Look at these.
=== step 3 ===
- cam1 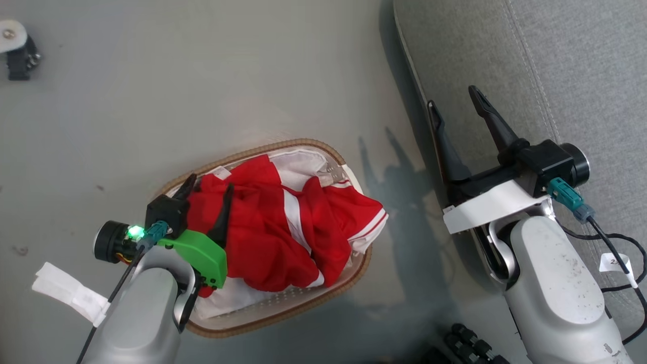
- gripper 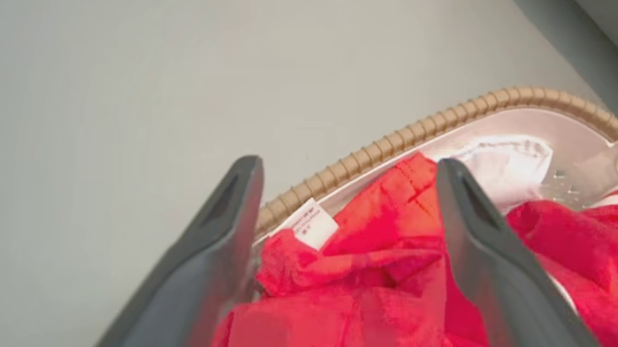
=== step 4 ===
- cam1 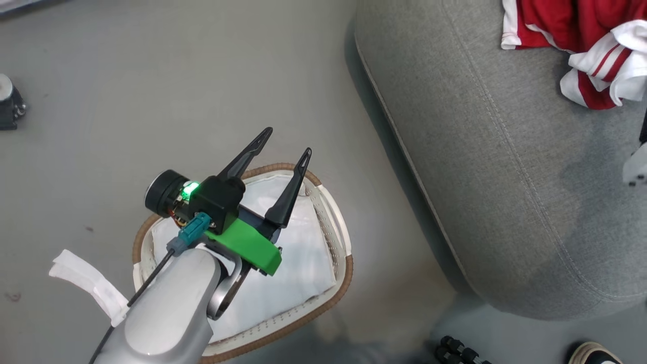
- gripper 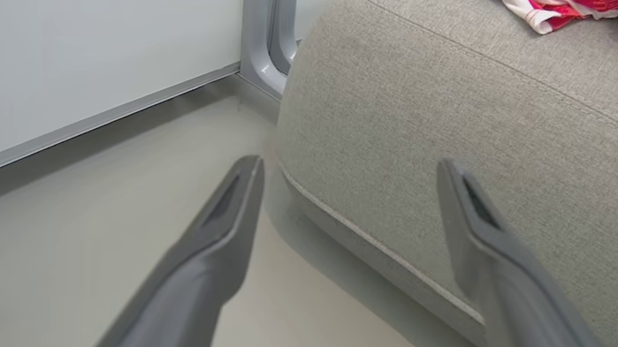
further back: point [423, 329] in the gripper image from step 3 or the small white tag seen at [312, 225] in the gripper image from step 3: The small white tag seen at [312, 225] in the gripper image from step 3
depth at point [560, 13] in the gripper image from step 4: 31.3 cm
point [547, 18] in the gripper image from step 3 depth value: 42.4 cm
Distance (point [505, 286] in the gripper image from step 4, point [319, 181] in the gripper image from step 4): 36.8 cm
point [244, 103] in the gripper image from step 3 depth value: 36.6 cm
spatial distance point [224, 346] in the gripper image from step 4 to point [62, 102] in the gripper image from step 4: 32.5 cm
